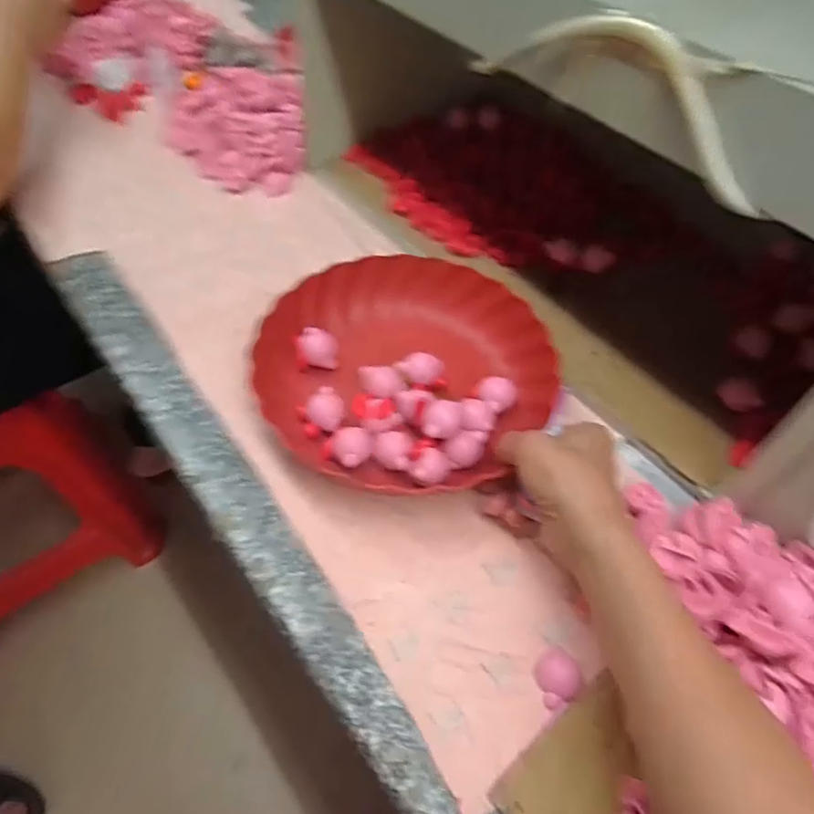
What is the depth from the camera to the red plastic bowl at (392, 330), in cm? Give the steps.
Edges: (250, 378), (561, 378)
Real size across the view ≈ 26.5 cm
Apparent size = 561 − 250 = 311 px
Focal length ≈ 580 px
Depth = focal length × real size ÷ apparent size = 580 × 26.5 ÷ 311 = 49.4 cm
